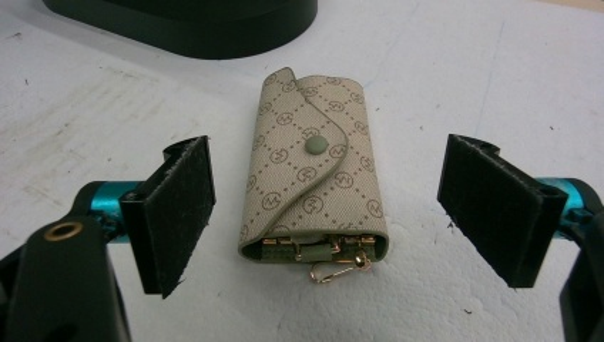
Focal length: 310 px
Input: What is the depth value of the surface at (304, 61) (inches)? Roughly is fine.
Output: The surface at (304, 61) has a depth from the camera of 9 in.
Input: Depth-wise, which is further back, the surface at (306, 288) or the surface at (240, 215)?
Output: Out of the surface at (306, 288) and the surface at (240, 215), the one further from the camera is the surface at (240, 215).
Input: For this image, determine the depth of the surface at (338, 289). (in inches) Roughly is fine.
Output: In this image, the depth of the surface at (338, 289) is roughly 5 in.
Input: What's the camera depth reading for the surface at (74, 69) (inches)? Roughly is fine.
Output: The depth of the surface at (74, 69) is 9 in.
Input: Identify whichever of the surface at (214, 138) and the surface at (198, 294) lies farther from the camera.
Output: Given the surface at (214, 138) and the surface at (198, 294), the farther one from the lens is the surface at (214, 138).
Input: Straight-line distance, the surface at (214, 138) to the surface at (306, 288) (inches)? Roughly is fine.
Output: From the surface at (214, 138) to the surface at (306, 288) it is 4 in.
